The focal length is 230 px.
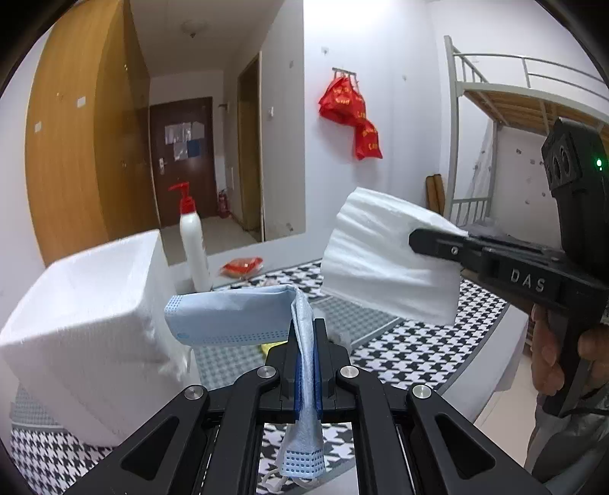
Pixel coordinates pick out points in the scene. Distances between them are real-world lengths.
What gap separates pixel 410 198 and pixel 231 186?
96.37 inches

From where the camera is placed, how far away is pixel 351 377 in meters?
0.076

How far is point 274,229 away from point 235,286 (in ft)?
5.508

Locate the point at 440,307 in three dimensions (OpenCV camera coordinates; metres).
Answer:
(0.096, 0.030, 0.146)

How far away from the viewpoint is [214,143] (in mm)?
3172

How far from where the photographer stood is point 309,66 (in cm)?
106.1

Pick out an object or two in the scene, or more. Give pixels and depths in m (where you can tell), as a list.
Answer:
- patterned tablecloth [411, 350]: 0.277 m
- foam box [88, 320]
- white tissue [385, 259]: 0.176 m
- red packet [242, 267]: 0.448 m
- light blue face mask [228, 316]: 0.125 m

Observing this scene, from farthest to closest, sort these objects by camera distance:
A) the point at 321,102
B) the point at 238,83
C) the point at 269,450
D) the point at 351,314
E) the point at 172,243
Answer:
the point at 172,243 → the point at 238,83 → the point at 321,102 → the point at 351,314 → the point at 269,450

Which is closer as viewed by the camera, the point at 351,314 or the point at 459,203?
the point at 351,314

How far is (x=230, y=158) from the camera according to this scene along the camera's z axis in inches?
116.99

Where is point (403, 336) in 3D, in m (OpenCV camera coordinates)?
(0.138, 0.101, 0.303)

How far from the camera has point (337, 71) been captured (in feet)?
3.754

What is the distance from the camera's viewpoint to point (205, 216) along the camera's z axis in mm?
3593

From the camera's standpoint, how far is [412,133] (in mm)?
1663

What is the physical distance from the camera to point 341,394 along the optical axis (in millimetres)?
72

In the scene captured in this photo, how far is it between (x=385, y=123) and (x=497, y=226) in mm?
1254

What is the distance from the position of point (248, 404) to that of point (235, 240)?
9.071 feet

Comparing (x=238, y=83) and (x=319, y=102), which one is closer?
(x=319, y=102)
